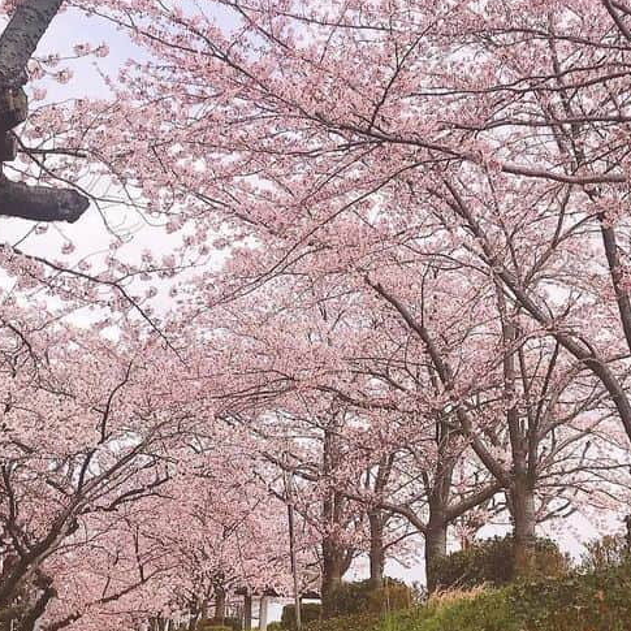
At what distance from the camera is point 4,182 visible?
4853 mm

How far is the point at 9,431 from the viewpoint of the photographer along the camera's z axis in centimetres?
1797

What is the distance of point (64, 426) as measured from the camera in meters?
19.0

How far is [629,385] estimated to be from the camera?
17.8 meters

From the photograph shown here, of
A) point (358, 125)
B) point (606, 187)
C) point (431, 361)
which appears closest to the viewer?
point (358, 125)

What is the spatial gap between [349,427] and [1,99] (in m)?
17.1

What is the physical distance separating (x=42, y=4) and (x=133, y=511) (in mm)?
22279

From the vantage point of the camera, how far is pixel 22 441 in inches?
718

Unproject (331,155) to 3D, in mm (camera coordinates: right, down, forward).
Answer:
(145, -1504, 10247)

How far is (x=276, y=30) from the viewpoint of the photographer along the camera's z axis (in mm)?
9384

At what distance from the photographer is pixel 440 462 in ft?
56.6

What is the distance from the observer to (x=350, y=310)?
22431 millimetres

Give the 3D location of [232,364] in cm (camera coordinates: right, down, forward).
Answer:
(-130, 74, 1723)

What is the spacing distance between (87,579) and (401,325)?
25.5 meters

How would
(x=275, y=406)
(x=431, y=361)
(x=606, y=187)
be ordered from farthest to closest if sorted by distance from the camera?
(x=275, y=406), (x=431, y=361), (x=606, y=187)

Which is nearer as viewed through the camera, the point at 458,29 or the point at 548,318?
the point at 458,29

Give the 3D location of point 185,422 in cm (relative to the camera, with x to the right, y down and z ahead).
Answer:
(-221, 177, 1881)

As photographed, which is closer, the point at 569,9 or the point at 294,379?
the point at 569,9

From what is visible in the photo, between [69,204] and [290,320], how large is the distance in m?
15.7

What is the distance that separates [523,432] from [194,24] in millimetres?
8712

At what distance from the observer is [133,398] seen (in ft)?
60.9

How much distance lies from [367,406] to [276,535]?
53.5 feet
